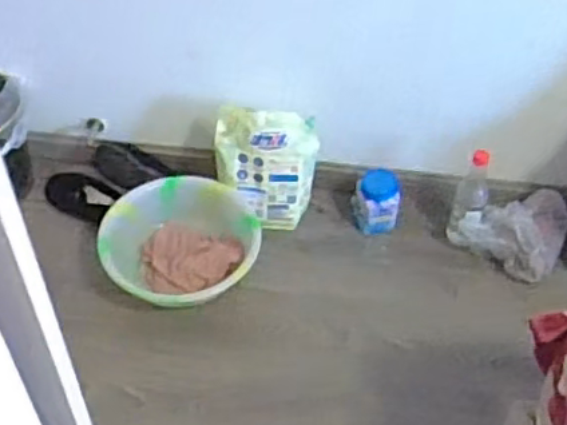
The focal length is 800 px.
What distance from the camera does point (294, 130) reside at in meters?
1.705

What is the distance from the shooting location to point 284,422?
4.827 feet

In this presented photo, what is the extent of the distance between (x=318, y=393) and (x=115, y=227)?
0.549m

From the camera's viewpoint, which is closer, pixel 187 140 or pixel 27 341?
pixel 27 341

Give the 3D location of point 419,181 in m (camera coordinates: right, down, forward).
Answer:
(0.307, -0.071, 1.818)

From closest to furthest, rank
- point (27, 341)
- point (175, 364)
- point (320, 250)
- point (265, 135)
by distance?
point (27, 341)
point (175, 364)
point (265, 135)
point (320, 250)

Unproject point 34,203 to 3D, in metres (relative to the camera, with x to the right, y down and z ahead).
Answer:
(-0.580, -0.020, 1.871)

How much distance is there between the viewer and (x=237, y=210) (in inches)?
70.83

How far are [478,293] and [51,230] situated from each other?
962 millimetres

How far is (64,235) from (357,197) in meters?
0.668

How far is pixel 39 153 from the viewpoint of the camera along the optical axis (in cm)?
188.8

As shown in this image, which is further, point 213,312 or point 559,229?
point 559,229

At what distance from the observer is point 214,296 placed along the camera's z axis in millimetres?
1624

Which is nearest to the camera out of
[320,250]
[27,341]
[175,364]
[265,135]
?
[27,341]

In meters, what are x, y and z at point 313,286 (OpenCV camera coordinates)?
(0.071, 0.175, 1.897)

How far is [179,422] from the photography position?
1.449 metres

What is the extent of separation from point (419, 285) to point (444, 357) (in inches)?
8.78

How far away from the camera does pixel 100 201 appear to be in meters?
1.835

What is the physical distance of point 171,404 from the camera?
4.814 ft

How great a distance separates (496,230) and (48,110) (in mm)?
1054

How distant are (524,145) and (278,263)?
24.44 inches

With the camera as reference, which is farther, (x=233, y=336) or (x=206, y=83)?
(x=206, y=83)

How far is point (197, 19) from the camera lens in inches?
72.63
